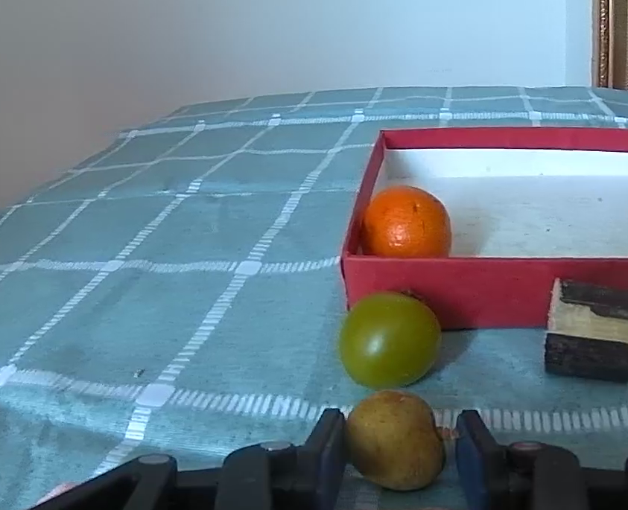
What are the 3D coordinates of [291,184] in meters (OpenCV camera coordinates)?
(-0.017, -0.051, 0.397)

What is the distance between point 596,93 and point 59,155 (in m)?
0.865

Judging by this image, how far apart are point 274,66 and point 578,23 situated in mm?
516

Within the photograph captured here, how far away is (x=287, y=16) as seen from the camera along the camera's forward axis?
0.848m

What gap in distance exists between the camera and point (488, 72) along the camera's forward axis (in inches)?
34.84

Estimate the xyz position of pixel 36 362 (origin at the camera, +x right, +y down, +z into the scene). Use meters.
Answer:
(-0.131, 0.047, 0.233)

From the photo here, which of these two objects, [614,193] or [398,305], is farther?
[614,193]

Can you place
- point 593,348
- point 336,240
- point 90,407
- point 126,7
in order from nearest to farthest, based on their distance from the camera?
point 593,348 → point 90,407 → point 336,240 → point 126,7

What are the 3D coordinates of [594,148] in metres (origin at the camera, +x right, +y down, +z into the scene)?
(0.188, -0.076, 0.341)

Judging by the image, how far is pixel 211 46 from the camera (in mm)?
865

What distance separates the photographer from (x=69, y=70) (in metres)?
0.863

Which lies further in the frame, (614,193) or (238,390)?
(614,193)

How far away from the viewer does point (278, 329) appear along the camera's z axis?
0.771 feet

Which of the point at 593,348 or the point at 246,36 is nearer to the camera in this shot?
the point at 593,348

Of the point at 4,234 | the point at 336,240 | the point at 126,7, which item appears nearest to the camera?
the point at 336,240

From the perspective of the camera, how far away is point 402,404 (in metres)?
0.140

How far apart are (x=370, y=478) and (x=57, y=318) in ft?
0.652

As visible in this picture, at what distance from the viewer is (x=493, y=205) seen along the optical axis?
0.314 m

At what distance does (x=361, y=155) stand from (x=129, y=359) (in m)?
0.270

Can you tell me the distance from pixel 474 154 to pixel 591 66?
2.008 ft

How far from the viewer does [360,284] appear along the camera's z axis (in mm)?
214

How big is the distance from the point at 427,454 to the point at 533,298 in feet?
0.300

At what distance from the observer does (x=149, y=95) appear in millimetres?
891
